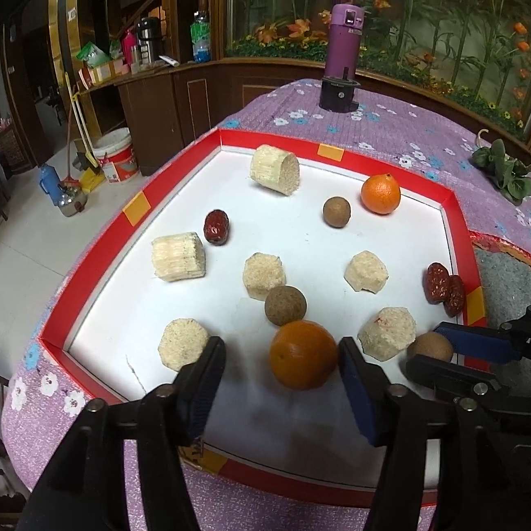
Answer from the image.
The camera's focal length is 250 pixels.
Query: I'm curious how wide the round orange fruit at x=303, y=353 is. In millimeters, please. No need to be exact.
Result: 31 millimeters
